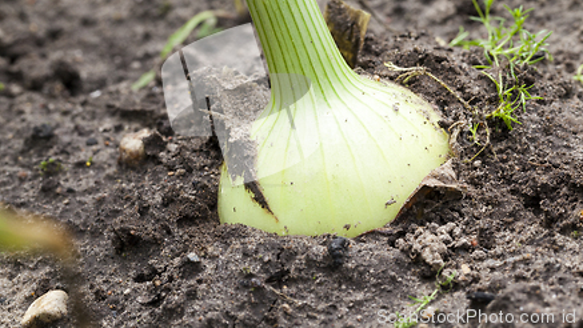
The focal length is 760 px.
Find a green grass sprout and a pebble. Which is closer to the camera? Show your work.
Green grass sprout: at (506, 54), depth ~ 28.0 cm
Pebble: at (46, 310), depth ~ 25.4 cm
Depths: 25.4 < 28.0
Closer to the camera: pebble
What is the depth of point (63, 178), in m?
0.313
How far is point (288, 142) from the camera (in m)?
0.249
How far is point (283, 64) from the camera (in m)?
0.252
